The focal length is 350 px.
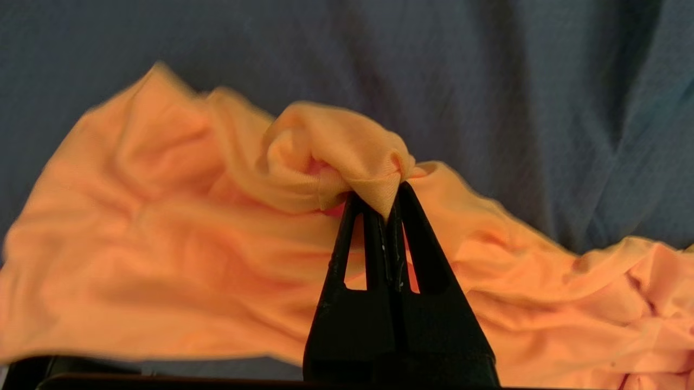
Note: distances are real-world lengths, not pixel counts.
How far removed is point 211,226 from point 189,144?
4.0 cm

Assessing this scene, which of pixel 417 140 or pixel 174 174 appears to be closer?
pixel 174 174

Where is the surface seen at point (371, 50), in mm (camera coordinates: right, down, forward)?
(14, -84, 203)

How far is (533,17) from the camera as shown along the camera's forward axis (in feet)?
0.722

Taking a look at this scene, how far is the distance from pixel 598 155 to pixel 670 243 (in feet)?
0.380

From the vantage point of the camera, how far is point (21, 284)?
0.167 meters

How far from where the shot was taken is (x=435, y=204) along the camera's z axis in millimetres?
182

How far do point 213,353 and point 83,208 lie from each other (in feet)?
0.318

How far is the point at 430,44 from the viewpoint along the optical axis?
0.688ft

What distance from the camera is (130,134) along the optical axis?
0.156 m

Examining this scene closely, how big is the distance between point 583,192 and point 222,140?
24.8 centimetres

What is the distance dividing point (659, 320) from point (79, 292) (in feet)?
1.215

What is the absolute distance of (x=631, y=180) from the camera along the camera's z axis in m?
0.264

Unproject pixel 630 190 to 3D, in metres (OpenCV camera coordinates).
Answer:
(0.218, -0.004, 0.266)

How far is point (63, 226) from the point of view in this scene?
16.6 cm

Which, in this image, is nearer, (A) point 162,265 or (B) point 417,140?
(A) point 162,265

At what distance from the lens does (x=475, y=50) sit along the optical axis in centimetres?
21.7

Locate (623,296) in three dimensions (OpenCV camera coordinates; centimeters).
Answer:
(19.0, 6.9, 23.8)

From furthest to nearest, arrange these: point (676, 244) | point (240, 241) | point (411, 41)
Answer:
point (676, 244)
point (411, 41)
point (240, 241)

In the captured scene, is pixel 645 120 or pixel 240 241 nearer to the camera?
pixel 240 241

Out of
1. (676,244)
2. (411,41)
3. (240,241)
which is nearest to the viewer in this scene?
(240,241)

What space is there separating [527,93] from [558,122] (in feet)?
0.106

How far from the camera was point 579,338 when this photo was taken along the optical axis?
0.239m
